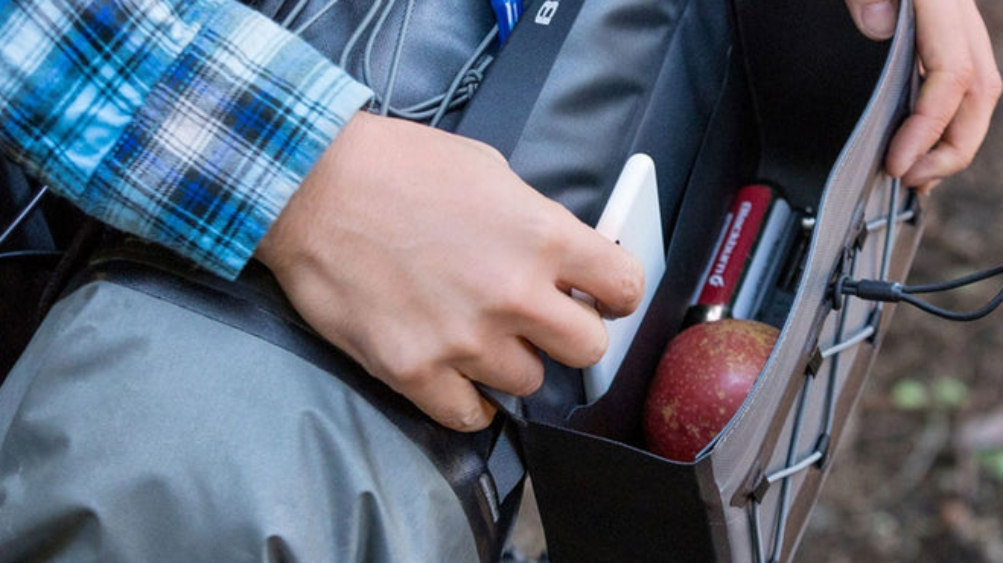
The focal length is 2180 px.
| est. distance the white smartphone seen at (x=646, y=245) to the red apple seen at (x=702, y=384) (meters) | 0.068 |
| the red apple seen at (x=702, y=384) length (meters) | 0.075 |
